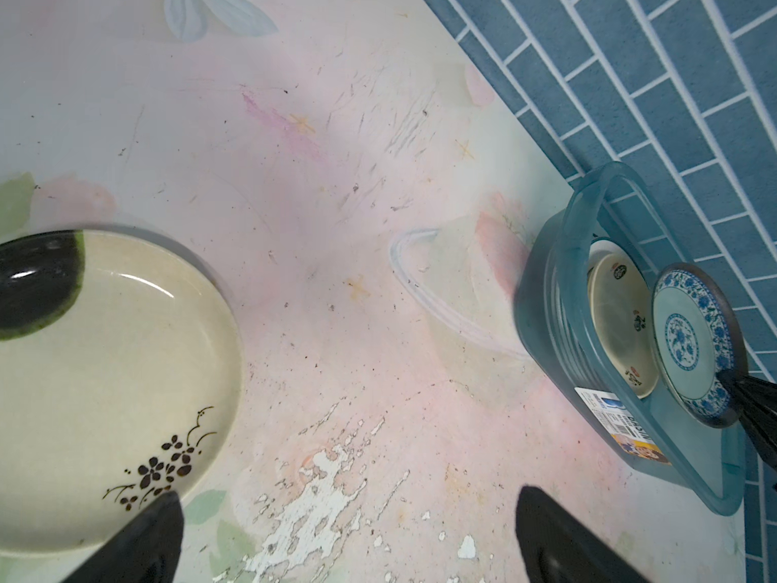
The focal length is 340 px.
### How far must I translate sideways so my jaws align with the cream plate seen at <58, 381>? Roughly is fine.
Left: 6 in.

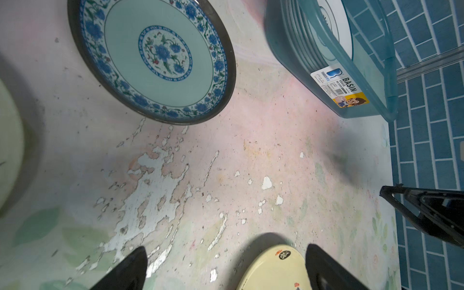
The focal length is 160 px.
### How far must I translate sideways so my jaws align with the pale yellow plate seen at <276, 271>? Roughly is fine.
Right: 3 in.

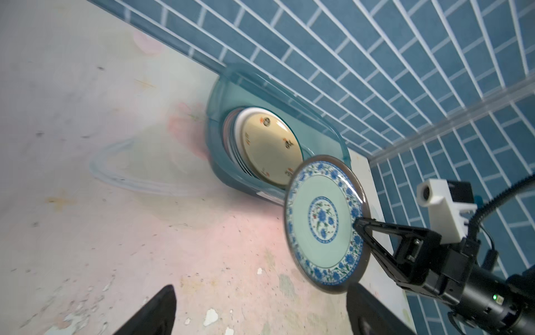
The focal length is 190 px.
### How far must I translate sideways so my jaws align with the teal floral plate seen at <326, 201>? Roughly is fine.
Right: 3 in.

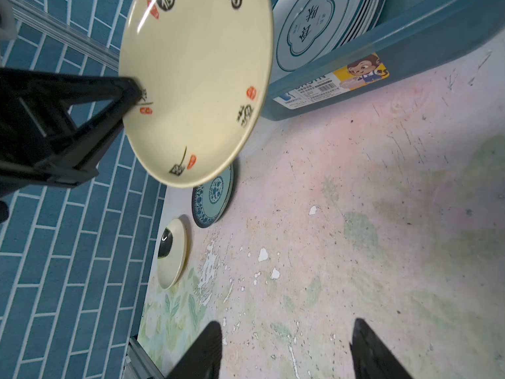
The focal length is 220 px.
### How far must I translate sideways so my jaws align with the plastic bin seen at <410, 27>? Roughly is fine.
Right: 3 in.

